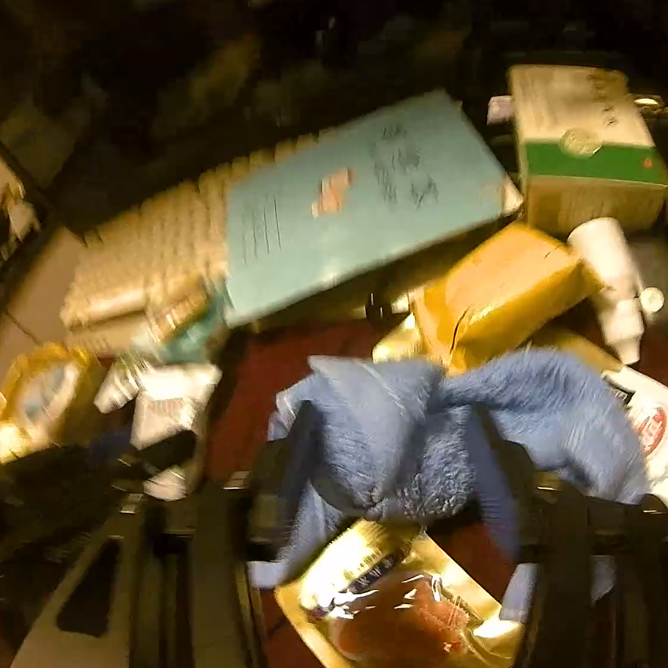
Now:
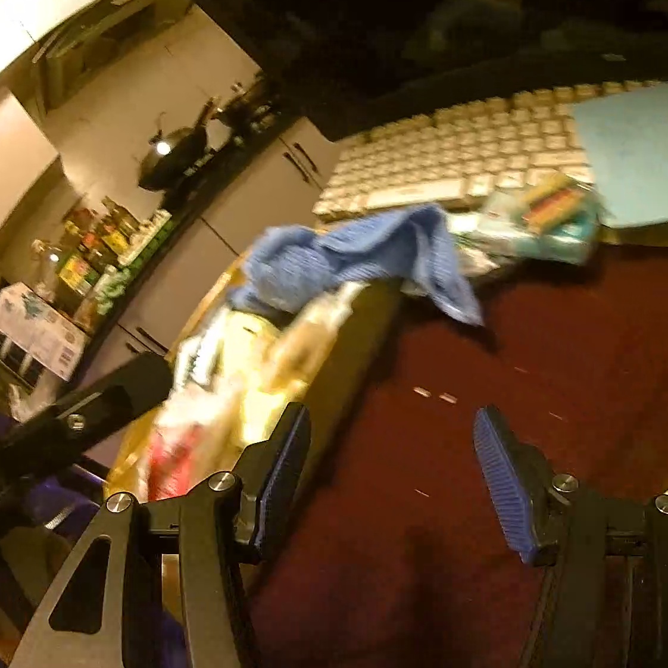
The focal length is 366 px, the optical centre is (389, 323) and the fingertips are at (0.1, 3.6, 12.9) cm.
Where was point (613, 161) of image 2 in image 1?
[247, 246]
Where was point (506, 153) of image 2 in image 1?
[178, 248]
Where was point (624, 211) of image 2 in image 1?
[242, 302]
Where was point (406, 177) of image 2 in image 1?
[112, 280]
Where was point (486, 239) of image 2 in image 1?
[141, 349]
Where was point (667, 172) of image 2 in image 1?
[292, 247]
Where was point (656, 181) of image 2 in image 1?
[279, 260]
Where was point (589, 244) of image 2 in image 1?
[211, 343]
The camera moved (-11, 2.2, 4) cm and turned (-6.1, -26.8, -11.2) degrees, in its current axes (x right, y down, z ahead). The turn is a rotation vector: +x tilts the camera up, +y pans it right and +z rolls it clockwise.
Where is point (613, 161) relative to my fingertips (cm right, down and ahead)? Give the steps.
Match in image 1: (247, 246)
Lens distortion: too large to triangulate
Estimated depth ~ 17.6 cm
Right of the camera ~ 13.6 cm
Down from the camera ~ -9.9 cm
From the fingertips = (right, down, depth) - fingertips = (13.6, -9.9, 17.6) - (0.1, 3.6, 12.9) = (13.5, -13.5, 4.7) cm
Between the fingers? no
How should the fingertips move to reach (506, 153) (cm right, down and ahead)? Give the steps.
Match in image 1: (178, 248)
Lens distortion: too large to triangulate
Estimated depth ~ 24.4 cm
Right of the camera ~ 8.8 cm
Down from the camera ~ -12.8 cm
From the fingertips = (right, down, depth) - fingertips = (8.8, -12.8, 24.4) - (0.1, 3.6, 12.9) = (8.7, -16.4, 11.5) cm
Between the fingers? no
